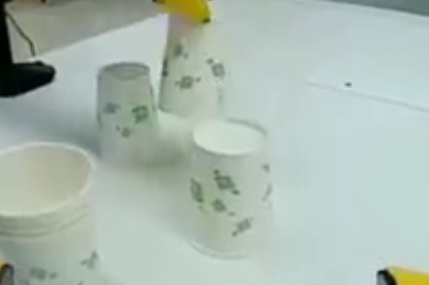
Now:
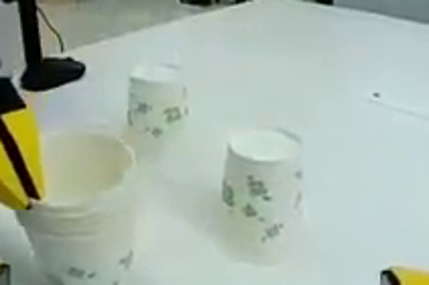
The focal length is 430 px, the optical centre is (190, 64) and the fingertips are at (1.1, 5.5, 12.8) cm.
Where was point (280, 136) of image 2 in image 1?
[247, 129]
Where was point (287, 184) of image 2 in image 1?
[255, 177]
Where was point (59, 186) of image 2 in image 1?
[23, 189]
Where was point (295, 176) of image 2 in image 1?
[263, 168]
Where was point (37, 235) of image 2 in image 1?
[2, 237]
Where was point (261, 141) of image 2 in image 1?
[227, 135]
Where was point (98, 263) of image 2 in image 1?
[59, 264]
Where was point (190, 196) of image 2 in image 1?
[159, 193]
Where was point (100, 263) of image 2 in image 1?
[61, 264]
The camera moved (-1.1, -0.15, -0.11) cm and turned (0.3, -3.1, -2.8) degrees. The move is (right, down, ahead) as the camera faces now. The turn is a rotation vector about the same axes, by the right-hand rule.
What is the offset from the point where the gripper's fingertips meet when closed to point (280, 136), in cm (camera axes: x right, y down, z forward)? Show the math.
Same point in image 1: (247, 129)
Lens distortion: too large to triangulate
Depth ≈ 30.3 cm
Right of the camera ≈ 6.5 cm
Down from the camera ≈ 5.2 cm
From the fingertips = (right, down, depth) − fingertips = (6.5, 5.2, 30.3) − (1.1, 5.5, 12.8) = (5.4, -0.3, 17.5) cm
Is that point where the fingertips would close? no
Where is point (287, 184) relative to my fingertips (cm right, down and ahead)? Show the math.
Same point in image 1: (255, 177)
Lens distortion: too large to triangulate
Depth ≈ 27.7 cm
Right of the camera ≈ 6.6 cm
Down from the camera ≈ 8.1 cm
From the fingertips = (right, down, depth) − fingertips = (6.6, 8.1, 27.7) − (1.1, 5.5, 12.8) = (5.5, 2.6, 14.9) cm
Is that point where the fingertips would close? no
